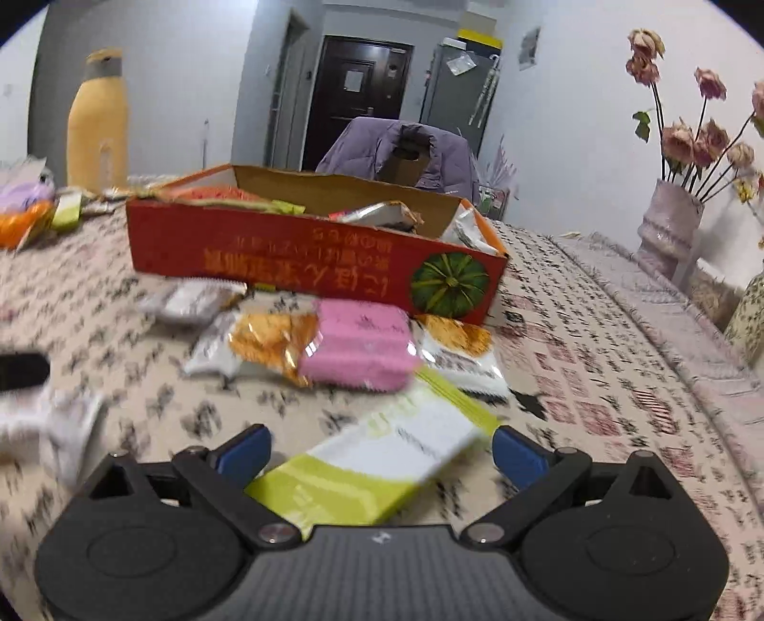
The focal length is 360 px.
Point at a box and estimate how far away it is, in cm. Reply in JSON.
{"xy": [306, 253], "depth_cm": 25.3}
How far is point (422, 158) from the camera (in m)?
1.126
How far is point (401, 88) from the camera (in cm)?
371.6
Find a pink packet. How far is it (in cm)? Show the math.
Position in the image: (362, 346)
Endpoints: (315, 338), (416, 352)
Span in pixels = √((416 − 315)² + (352 − 338)²) = 102 px
Actual span ≈ 6.0 cm
Distance from the camera = focal length × actual span / span in pixels = 360 × 6.0 / 102 = 21.2 cm
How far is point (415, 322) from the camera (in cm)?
27.9
